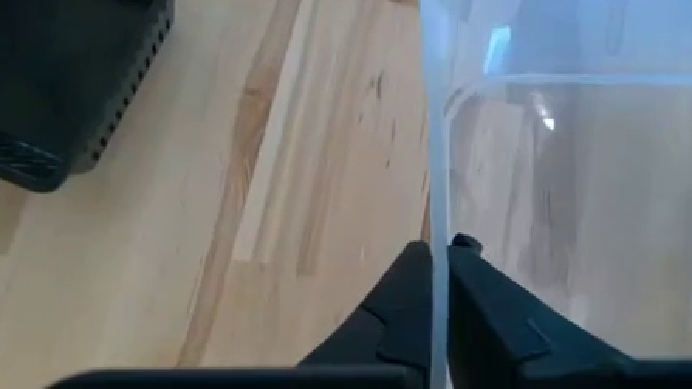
Need depth of the spot at (246, 265) from the camera. Use cm. A rough figure will do. -> 25 cm
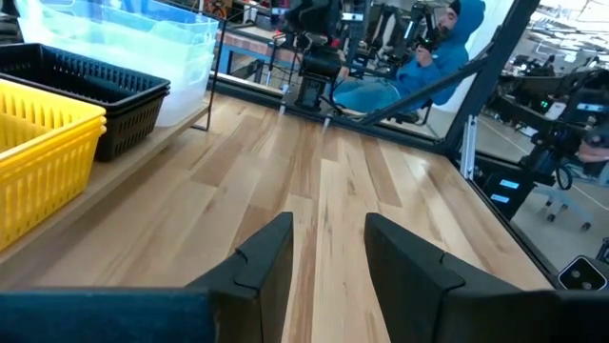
Need depth of the spot at (357, 122) from the camera. Use cm. A rough figure will do. -> 74 cm
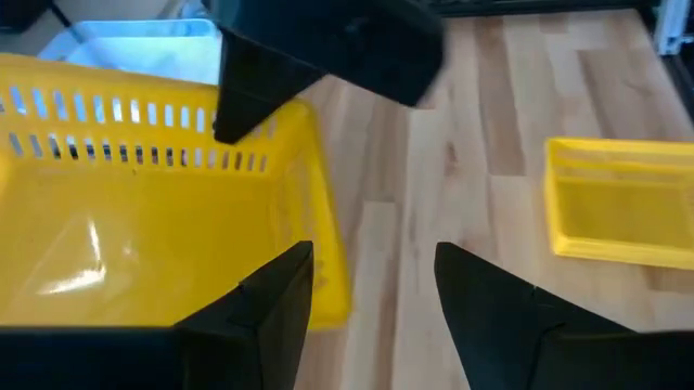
Need depth of the spot at (397, 306) from the camera. Use cm. A rough figure will do. -> 34 cm
